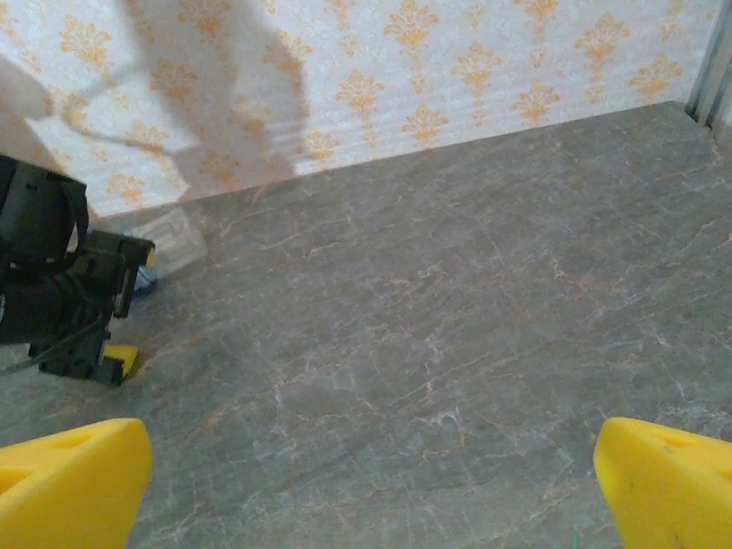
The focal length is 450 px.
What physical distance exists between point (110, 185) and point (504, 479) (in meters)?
0.622

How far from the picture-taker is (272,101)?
549mm

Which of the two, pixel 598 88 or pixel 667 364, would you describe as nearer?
pixel 667 364

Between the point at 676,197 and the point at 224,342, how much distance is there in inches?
19.29

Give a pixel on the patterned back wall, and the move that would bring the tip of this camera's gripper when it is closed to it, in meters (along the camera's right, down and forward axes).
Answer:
(400, 81), offset (0.036, -0.263, 0.443)

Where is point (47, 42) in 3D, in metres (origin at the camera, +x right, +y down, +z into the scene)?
(-0.358, -0.252, 0.491)

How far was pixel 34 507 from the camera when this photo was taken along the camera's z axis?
0.064m

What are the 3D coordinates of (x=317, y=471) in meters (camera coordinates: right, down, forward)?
(-0.042, 0.159, 0.352)

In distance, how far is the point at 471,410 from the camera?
359mm

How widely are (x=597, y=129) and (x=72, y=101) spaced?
25.54 inches

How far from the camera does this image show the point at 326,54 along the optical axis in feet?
1.676

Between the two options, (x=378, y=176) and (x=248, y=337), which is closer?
(x=248, y=337)

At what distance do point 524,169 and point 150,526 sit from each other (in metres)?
0.517

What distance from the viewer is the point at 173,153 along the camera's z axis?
59.7cm

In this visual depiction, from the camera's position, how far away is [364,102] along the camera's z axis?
21.82 inches

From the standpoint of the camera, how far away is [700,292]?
0.384 meters

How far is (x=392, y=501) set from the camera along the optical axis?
327 mm

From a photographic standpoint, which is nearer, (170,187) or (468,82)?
(468,82)
